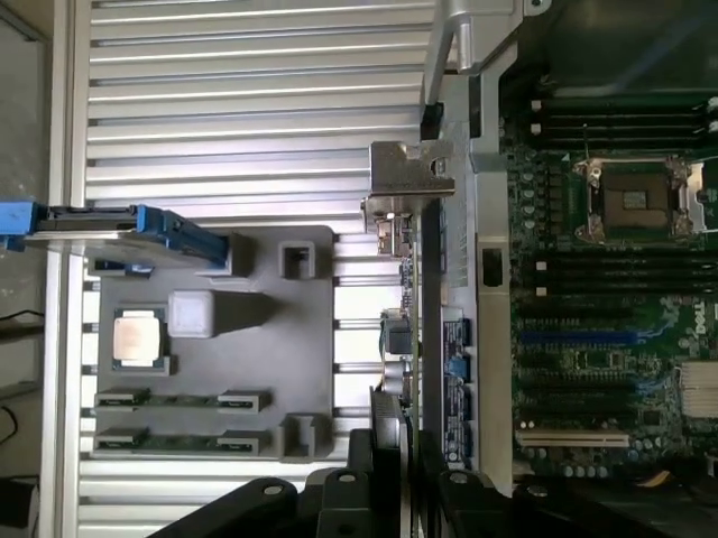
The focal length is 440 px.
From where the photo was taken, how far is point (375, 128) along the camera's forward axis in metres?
0.415

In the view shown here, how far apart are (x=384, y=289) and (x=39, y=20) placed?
140.5 cm

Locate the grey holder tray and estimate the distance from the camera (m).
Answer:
(269, 370), 0.398 m

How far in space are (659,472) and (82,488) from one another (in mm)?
495

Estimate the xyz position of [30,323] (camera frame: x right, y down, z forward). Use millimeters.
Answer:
(-426, 64, 568)

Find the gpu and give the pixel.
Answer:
[424,303]

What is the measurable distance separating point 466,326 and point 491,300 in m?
0.033

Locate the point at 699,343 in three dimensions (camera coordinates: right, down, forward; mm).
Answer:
(285, 58, 364)

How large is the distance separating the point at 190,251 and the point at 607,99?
1.216ft

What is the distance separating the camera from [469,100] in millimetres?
250

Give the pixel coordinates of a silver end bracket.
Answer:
(410,178)

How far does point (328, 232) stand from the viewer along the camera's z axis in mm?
407

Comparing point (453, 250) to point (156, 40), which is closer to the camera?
point (453, 250)

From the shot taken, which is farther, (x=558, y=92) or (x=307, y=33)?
(x=307, y=33)

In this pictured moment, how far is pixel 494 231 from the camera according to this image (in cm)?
22.9

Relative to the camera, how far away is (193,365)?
0.401 m

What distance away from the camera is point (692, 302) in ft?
1.201

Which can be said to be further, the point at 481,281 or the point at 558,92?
the point at 558,92

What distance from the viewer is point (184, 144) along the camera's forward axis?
0.424 meters

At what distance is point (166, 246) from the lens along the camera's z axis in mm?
277
